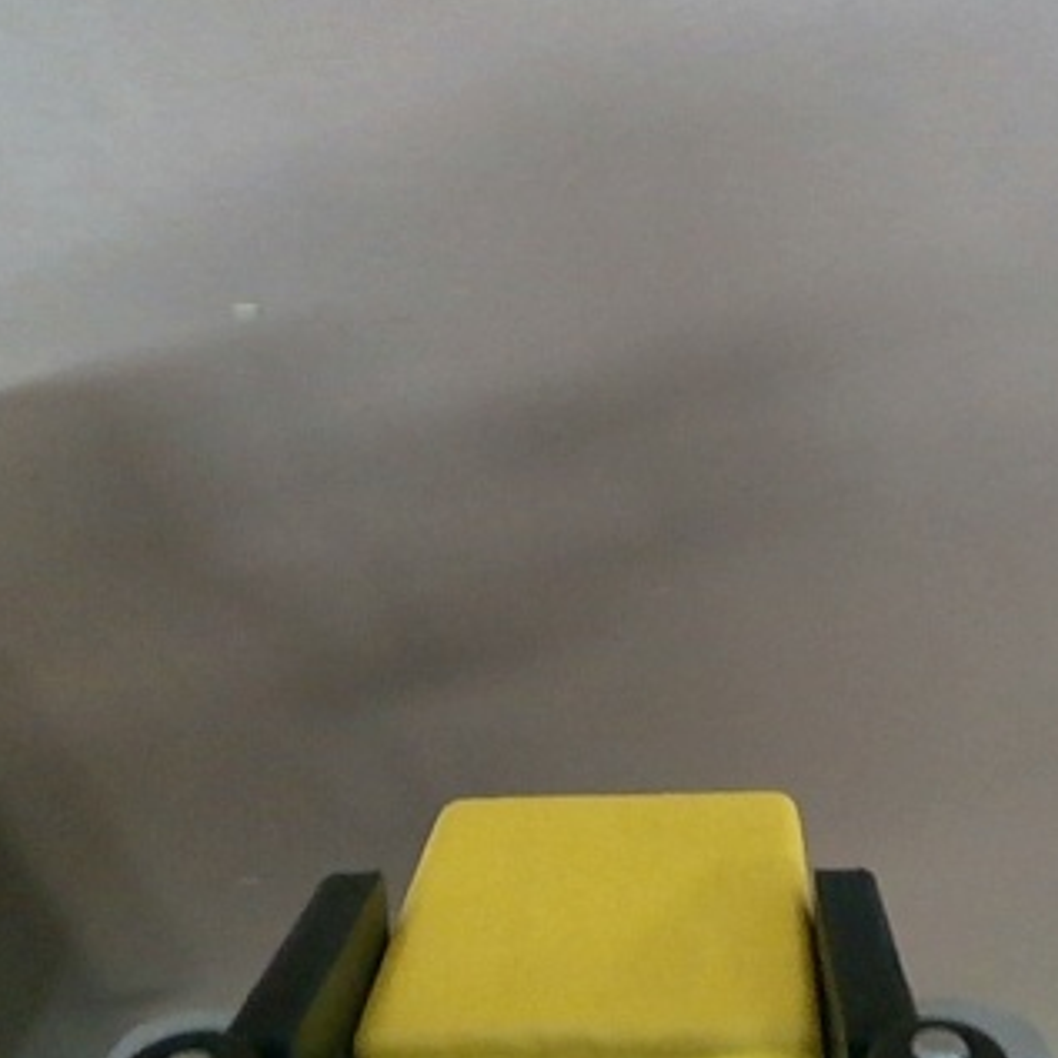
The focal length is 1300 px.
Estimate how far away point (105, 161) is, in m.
0.40
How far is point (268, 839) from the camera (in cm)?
50.6
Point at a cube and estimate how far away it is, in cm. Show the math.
Position in the image: (585, 989)
Opposite edges: (358, 1022), (826, 1022)
Size in pixels = 826 - 358 = 468 px
Physical size ≈ 4.7 cm
Depth = focal length · physical size / size in pixels = 1300 · 4.7 / 468 = 13.1 cm
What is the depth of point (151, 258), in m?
0.41
